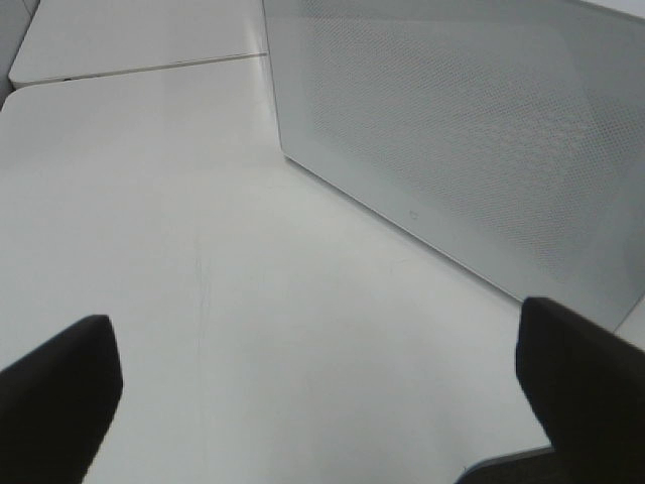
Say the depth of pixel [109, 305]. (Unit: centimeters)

43.6

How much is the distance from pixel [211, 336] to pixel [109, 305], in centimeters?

9.9

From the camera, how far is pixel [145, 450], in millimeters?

355

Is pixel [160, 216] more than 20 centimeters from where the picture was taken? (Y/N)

Y

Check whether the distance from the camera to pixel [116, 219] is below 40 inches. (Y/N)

Y

